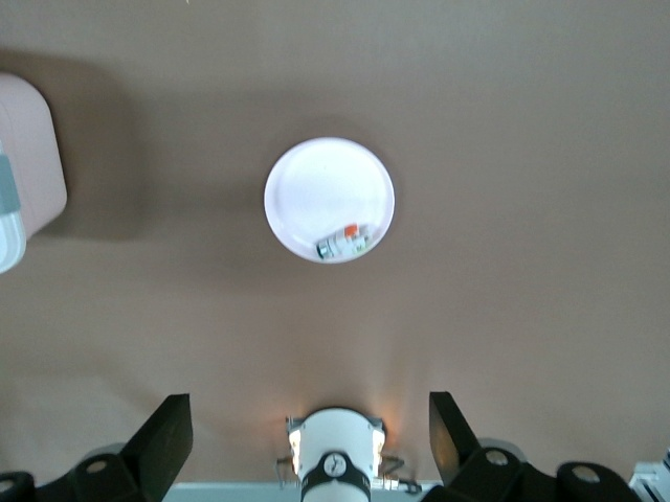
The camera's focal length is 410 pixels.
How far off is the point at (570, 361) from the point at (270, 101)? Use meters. Around 0.666m
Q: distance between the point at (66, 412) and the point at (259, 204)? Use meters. Around 0.602m
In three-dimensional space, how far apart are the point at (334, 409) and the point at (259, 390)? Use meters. Around 0.148m
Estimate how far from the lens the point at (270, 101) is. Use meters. Around 0.532m
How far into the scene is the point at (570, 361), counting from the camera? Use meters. Around 0.719m
